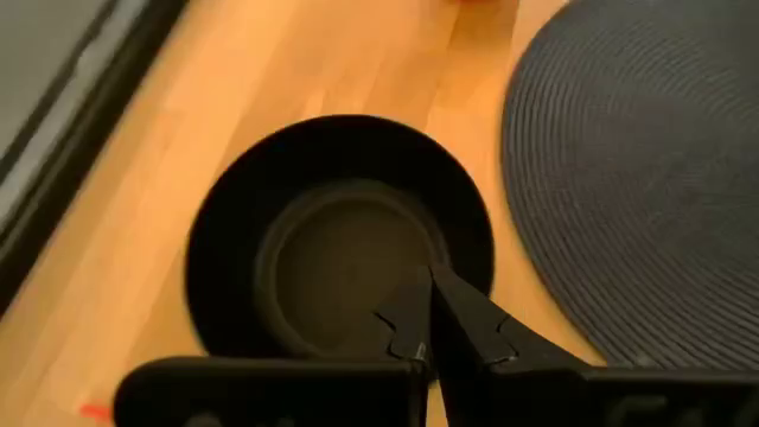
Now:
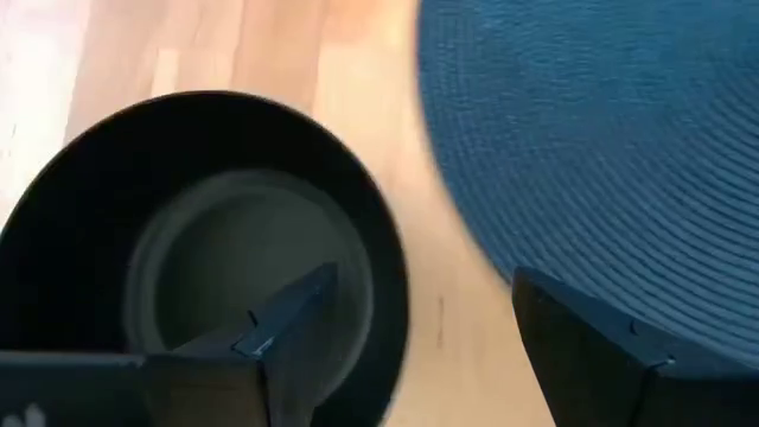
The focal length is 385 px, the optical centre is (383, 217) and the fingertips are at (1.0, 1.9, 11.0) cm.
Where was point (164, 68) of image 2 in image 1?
[312, 104]
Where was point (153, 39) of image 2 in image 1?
[307, 84]
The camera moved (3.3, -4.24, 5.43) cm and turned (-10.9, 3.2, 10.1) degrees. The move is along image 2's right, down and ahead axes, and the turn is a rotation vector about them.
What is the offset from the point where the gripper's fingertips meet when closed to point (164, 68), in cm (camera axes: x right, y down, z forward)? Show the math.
In image 1: (312, 104)
Lens distortion: small
Corrected for the turn = (312, 104) rotated by (10.9, -3.2, -10.1) degrees = (256, 35)
Parallax in x = 256 - 164 = 92 px
Pixels from centre = 256 - 383 = -127 px
Depth = (focal length * move right - pixels from centre * move ahead) / parallax = (385 * 3.3 - (-127) * 5.43) / 92 = (1270.5 - (-689.61)) / 92 = 1960.11 / 92 = 21.3 cm
Right of the camera ~ -12.3 cm
Down from the camera ~ -8.4 cm
From the fingertips = (right, down, depth) - fingertips = (-12.3, -8.4, 21.3) - (1.0, 1.9, 11.0) = (-13.3, -10.3, 10.3) cm
If I closed now, would that point be between the fingertips? no
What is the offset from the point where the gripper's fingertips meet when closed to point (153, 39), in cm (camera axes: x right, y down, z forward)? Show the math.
In image 1: (307, 84)
Lens distortion: small
Corrected for the turn = (307, 84) rotated by (10.9, -3.2, -10.1) degrees = (245, 12)
Parallax in x = 245 - 153 = 92 px
Pixels from centre = 245 - 383 = -138 px
Depth = (focal length * move right - pixels from centre * move ahead) / parallax = (385 * 3.3 - (-138) * 5.43) / 92 = (1270.5 - (-749.34)) / 92 = 2019.84 / 92 = 22.0 cm
Right of the camera ~ -13.3 cm
Down from the camera ~ -10.3 cm
From the fingertips = (right, down, depth) - fingertips = (-13.3, -10.3, 22.0) - (1.0, 1.9, 11.0) = (-14.3, -12.2, 11.0) cm
If I closed now, would that point be between the fingertips? no
